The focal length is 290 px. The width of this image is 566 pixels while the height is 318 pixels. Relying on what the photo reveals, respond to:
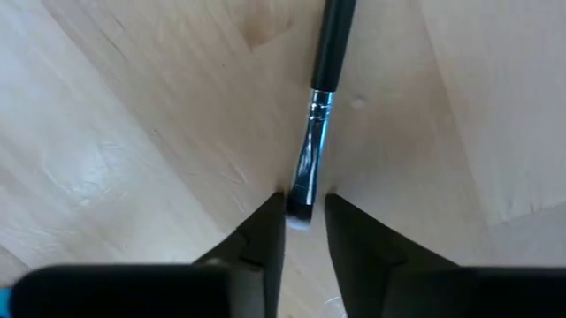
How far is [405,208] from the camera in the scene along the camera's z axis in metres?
0.101

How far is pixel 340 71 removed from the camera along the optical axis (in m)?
0.081

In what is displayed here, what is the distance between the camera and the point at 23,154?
9.7 centimetres

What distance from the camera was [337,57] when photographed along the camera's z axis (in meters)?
0.079

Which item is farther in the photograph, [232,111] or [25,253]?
[25,253]

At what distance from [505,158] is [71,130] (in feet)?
0.463

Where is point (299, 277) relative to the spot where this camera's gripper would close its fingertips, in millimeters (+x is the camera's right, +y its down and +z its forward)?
(-3, 31, 8)

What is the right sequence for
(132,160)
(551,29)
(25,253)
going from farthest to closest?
(25,253) > (132,160) > (551,29)

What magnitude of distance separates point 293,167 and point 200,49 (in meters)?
0.045

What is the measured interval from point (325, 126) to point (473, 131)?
1.79 inches

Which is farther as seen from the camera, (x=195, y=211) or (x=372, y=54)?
(x=195, y=211)

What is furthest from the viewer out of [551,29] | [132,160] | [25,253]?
[25,253]

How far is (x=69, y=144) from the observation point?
9.6cm

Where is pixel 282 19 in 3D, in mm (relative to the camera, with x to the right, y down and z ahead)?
(0, -36, 75)

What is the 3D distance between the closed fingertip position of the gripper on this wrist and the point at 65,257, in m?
0.102

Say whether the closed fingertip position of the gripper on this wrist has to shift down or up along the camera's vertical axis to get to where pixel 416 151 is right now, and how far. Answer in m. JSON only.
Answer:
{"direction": "up", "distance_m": 0.020}

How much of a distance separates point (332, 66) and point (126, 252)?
104 mm

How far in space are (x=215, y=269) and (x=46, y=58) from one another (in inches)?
3.52

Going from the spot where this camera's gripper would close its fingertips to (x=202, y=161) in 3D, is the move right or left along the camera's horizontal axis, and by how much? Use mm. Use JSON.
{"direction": "left", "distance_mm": 36}

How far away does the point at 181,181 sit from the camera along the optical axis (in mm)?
98

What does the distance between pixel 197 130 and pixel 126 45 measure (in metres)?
0.030

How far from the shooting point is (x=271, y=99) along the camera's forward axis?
8.5 centimetres

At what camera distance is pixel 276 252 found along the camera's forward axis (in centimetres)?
7.4

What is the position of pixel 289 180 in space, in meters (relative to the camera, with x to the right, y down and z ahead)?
(0.003, 0.008, 0.098)

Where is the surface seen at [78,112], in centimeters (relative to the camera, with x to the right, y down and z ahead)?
(-6.5, -1.4, 9.1)

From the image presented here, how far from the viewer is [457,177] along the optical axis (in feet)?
0.310

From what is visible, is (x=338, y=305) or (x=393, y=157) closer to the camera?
(x=393, y=157)
